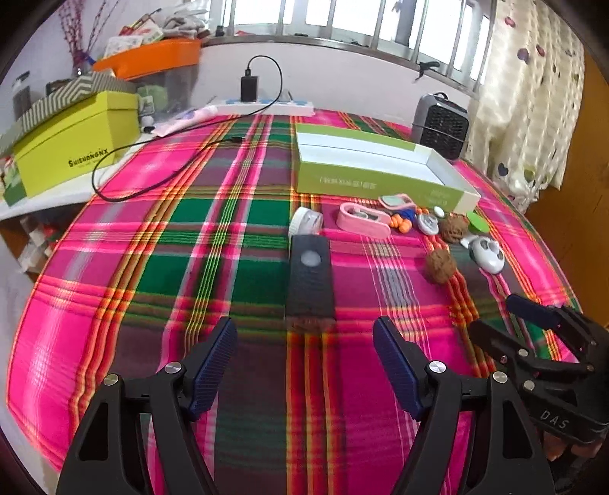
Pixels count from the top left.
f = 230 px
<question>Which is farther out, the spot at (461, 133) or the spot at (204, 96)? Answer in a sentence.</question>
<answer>The spot at (204, 96) is farther.</answer>
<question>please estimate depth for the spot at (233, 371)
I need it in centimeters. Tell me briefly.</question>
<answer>11.4 cm from the camera.</answer>
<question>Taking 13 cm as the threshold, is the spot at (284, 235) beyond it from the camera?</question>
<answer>Yes</answer>
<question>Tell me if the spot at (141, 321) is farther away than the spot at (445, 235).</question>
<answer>No</answer>
